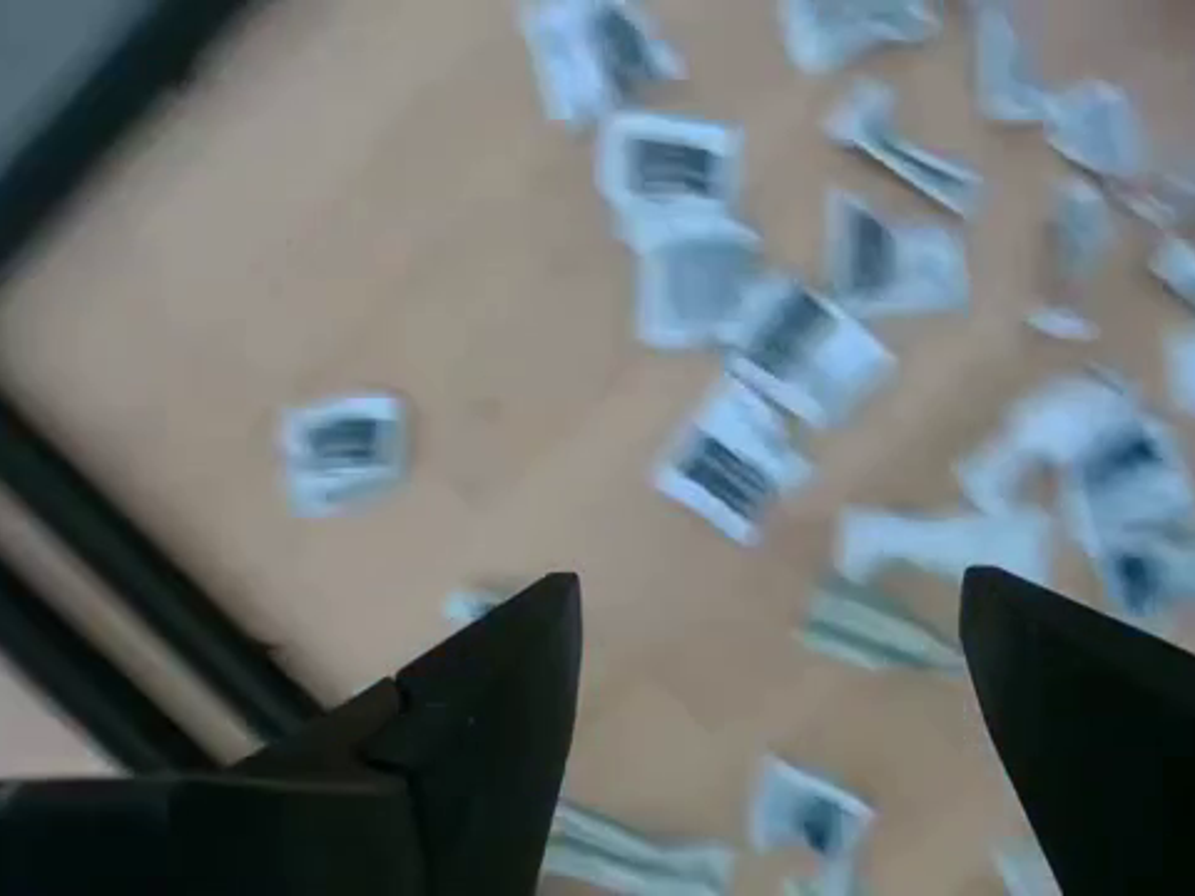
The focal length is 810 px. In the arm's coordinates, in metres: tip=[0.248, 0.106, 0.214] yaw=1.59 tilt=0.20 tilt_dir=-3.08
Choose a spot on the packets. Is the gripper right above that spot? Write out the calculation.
Packets: at (745, 374)
Spot straight below the gripper: (722, 422)
Error right in the image ~ 0.009 m
Error up in the image ~ 0.020 m
Image right, in the arm's axes = (cos(yaw), sin(yaw)) = (cos(1.59), sin(1.59)) = (-0.019, 1.000)
Image up, in the arm's axes = (-sin(yaw), cos(yaw)) = (-1.000, -0.019)
Move = error right * image right + error up * image up = 0.009 * (-0.019, 1.000) + 0.020 * (-1.000, -0.019) = (-0.020, 0.009) m
Target = tip + move = (0.248, 0.106) + (-0.020, 0.009) = (0.228, 0.115) m
Distance to move = sqrt((-0.020)**2 + 0.009**2) = 0.022 m
Lined up (within 0.02 m)? 0.022 >= 0.02, so no
